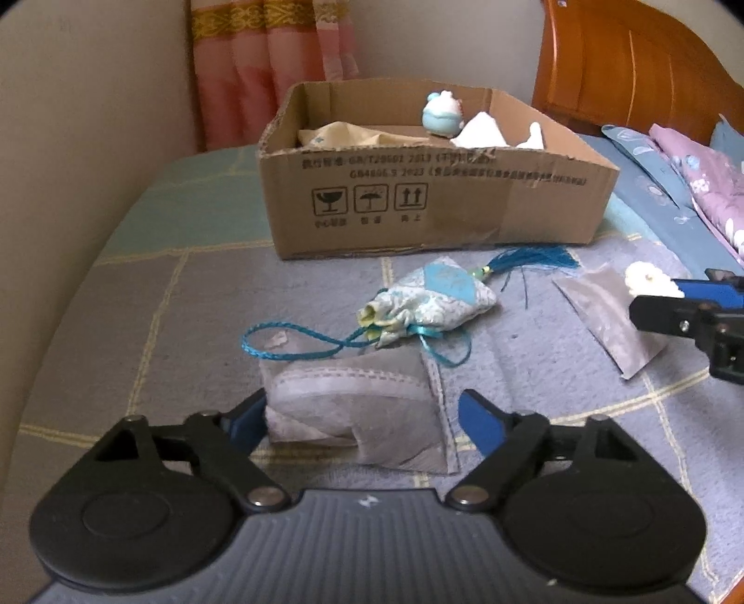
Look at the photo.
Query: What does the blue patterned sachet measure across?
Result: 3.5 centimetres
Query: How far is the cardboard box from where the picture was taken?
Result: 20.7 centimetres
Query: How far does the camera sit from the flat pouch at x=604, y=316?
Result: 17.8 centimetres
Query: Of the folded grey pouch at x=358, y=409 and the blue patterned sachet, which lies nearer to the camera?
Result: The folded grey pouch
